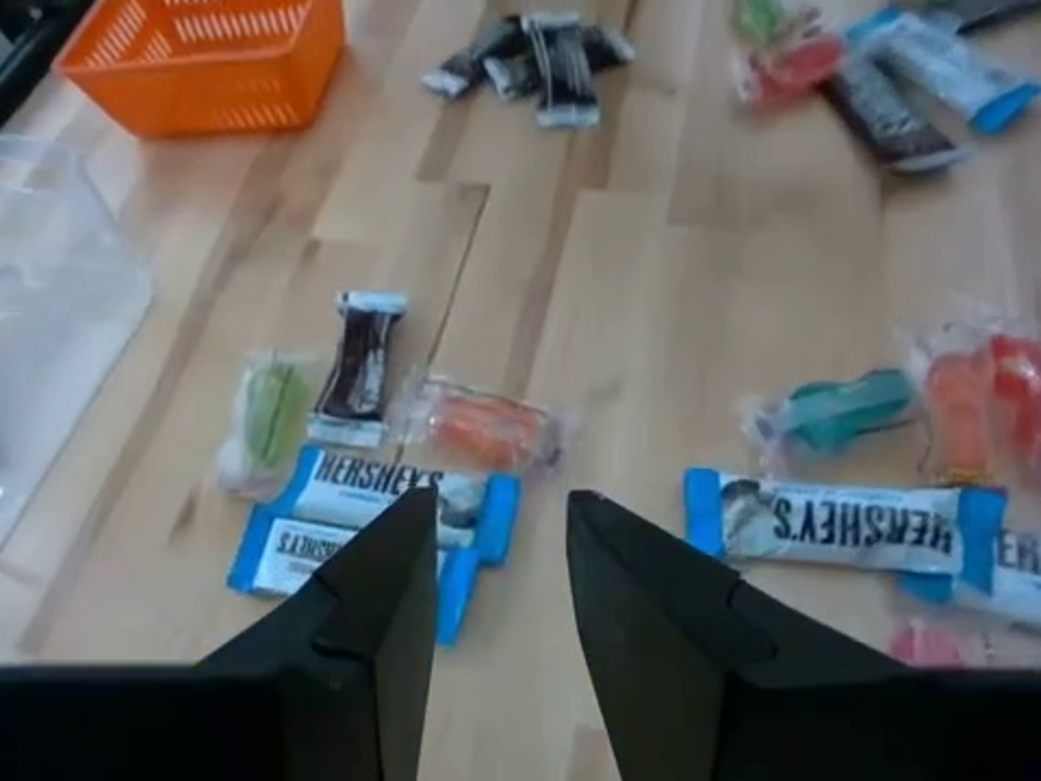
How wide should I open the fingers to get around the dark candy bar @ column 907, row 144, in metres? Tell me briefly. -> The dark candy bar @ column 907, row 144 has a width of 0.028 metres.
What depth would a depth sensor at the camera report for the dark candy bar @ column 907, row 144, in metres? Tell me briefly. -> From the lens, the dark candy bar @ column 907, row 144 is about 0.304 metres away.
